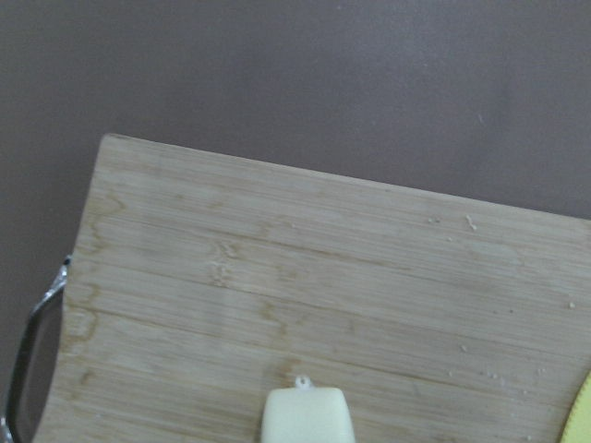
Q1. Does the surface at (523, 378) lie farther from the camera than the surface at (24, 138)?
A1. No

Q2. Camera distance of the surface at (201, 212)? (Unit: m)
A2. About 0.208 metres

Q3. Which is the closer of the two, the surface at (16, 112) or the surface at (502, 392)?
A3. The surface at (502, 392)

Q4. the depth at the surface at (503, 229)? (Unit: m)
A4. About 0.203 metres

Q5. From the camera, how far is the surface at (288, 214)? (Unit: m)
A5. About 0.207 metres

